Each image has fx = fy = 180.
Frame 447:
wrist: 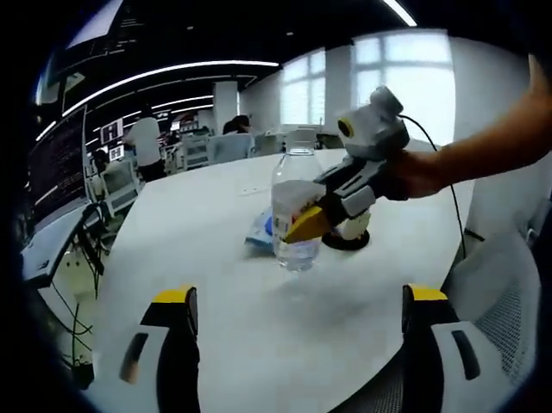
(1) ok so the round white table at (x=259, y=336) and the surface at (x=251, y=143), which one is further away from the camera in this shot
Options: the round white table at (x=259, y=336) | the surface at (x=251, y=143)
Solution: the surface at (x=251, y=143)
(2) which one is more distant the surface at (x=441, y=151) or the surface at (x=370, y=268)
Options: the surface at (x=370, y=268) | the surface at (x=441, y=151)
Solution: the surface at (x=370, y=268)
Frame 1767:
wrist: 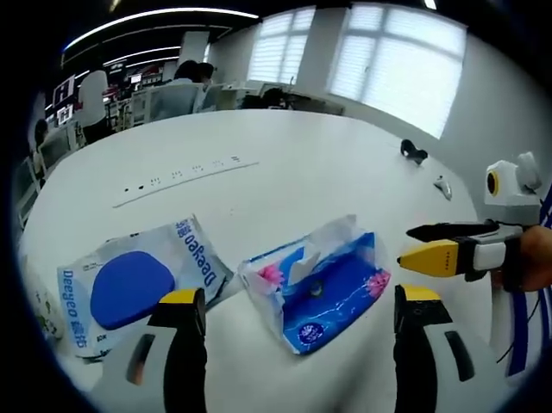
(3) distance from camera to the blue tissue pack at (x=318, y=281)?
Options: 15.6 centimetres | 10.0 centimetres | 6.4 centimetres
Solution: 15.6 centimetres
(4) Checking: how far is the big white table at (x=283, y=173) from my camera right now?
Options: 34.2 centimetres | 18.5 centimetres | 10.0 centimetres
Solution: 34.2 centimetres
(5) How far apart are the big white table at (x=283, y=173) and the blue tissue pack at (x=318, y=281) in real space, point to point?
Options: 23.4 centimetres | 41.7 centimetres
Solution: 23.4 centimetres
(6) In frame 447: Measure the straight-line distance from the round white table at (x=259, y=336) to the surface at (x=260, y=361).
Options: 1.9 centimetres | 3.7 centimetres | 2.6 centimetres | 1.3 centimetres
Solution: 3.7 centimetres
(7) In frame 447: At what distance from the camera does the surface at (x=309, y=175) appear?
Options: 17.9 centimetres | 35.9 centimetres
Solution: 17.9 centimetres
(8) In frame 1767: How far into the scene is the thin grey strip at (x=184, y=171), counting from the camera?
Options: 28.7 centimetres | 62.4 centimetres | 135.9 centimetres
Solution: 28.7 centimetres
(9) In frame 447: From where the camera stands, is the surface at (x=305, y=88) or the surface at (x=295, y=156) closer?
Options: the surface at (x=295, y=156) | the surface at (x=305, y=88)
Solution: the surface at (x=295, y=156)
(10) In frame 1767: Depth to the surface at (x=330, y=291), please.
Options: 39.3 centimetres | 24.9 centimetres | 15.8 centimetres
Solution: 15.8 centimetres
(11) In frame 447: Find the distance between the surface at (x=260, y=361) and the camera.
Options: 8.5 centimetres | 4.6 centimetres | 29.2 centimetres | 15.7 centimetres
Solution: 15.7 centimetres
